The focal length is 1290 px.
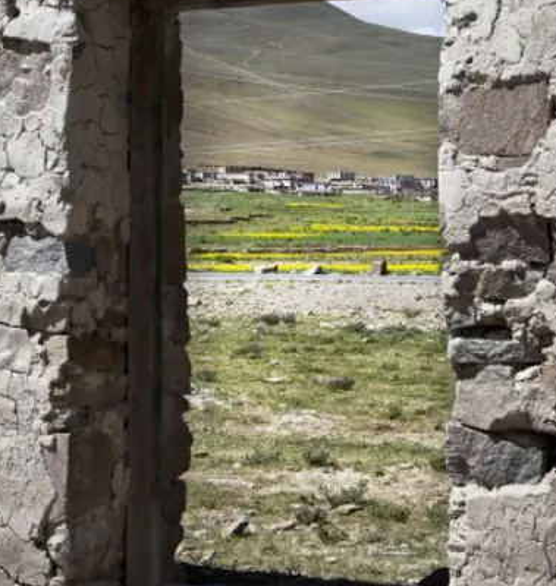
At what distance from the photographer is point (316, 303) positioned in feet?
57.5

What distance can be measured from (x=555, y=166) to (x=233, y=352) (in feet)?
31.2

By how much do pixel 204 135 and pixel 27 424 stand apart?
72.0m

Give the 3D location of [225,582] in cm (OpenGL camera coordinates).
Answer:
(-21, -114, -512)

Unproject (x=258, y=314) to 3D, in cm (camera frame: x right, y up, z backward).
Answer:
(-25, -27, -1670)

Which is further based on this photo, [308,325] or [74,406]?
[308,325]

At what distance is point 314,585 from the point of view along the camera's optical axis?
16.6 feet

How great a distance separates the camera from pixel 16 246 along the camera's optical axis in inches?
175

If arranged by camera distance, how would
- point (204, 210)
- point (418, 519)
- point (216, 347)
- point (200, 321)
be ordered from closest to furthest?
point (418, 519) → point (216, 347) → point (200, 321) → point (204, 210)

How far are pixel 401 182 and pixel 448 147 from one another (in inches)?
2263

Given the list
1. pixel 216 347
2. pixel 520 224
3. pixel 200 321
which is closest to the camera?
pixel 520 224

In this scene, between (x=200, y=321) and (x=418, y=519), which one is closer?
(x=418, y=519)

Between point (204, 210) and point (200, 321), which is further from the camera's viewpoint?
point (204, 210)

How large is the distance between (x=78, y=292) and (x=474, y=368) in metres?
1.42

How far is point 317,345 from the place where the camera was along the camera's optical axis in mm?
13684

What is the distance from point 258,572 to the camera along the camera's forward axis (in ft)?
17.7

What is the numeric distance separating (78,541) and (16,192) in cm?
122

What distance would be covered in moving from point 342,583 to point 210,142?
70.7 m

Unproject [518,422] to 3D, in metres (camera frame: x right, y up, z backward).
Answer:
(0.70, -0.38, -3.76)

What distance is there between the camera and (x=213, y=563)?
563cm

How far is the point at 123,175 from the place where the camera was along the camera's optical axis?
4.64m

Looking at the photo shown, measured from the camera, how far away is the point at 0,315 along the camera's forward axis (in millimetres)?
4457

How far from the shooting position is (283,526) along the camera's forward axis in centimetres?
632
